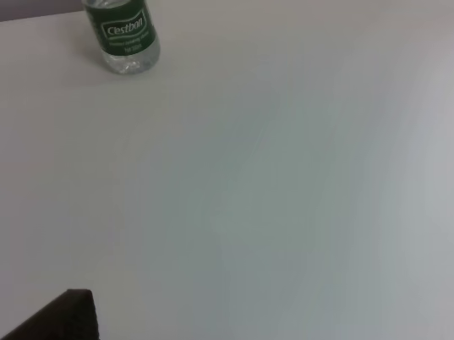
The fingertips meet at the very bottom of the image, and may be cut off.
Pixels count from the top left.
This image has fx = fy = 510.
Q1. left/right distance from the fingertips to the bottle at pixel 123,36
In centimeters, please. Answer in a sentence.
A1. I'd say 12.0 cm to the left.

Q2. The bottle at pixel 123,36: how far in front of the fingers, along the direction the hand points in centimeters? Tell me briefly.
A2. About 37.6 cm, forward only.

